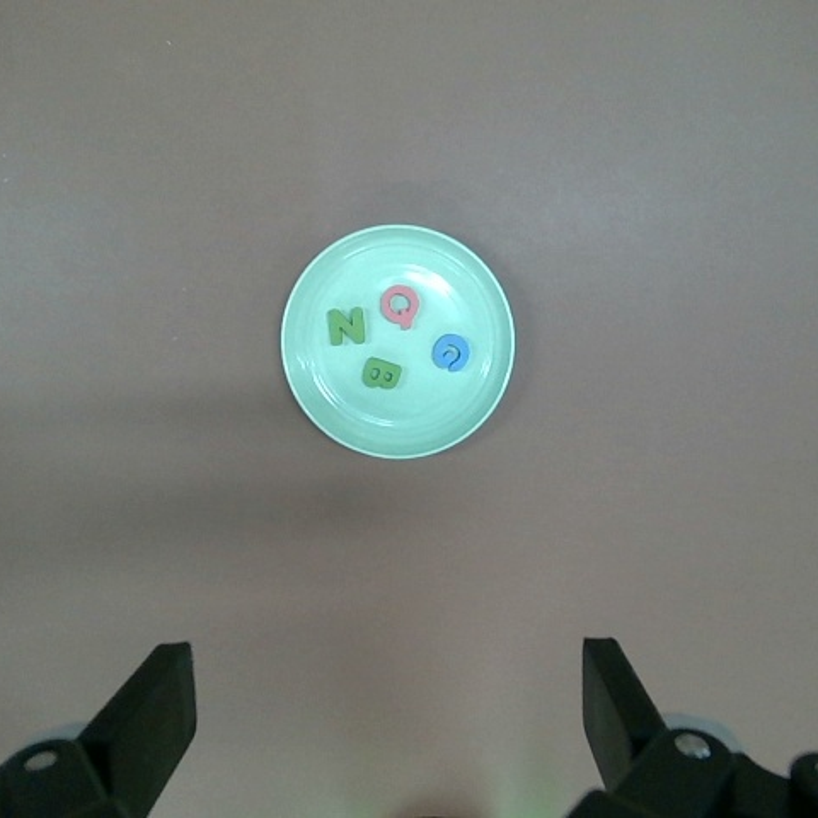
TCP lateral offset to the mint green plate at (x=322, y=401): 3.2 inches left
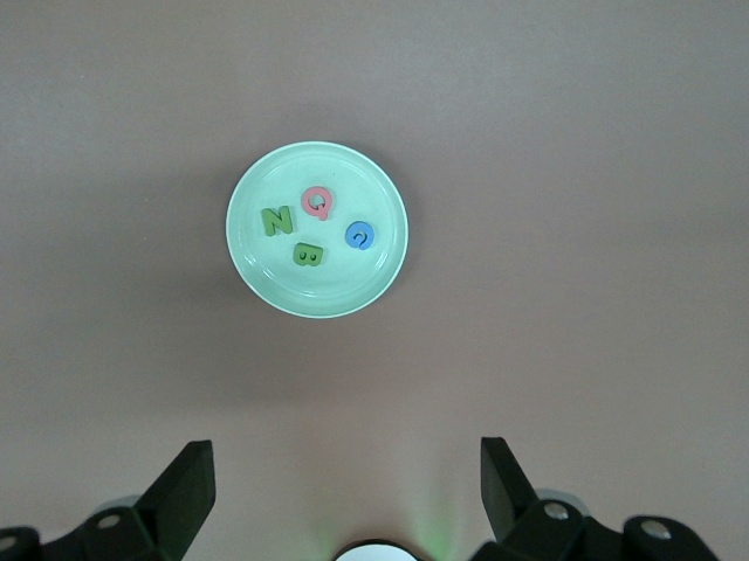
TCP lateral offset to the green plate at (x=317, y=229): 2.1 inches left
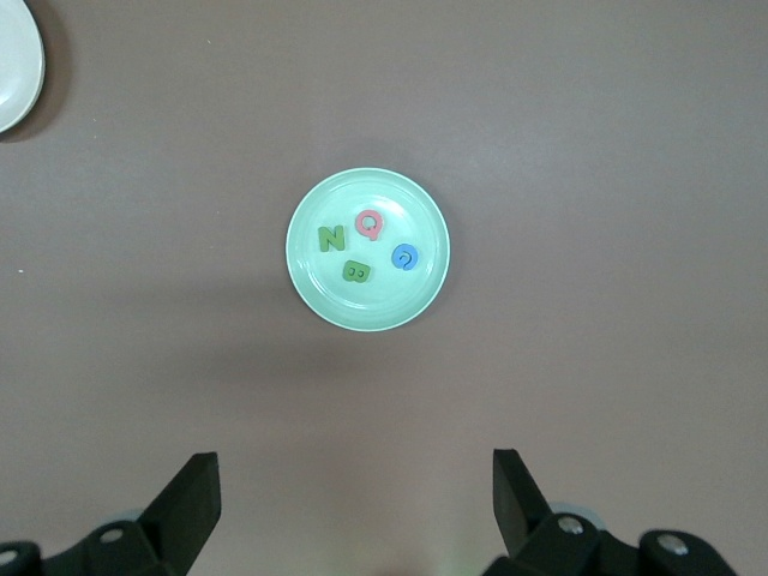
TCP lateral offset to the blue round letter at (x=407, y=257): 1.6 inches right
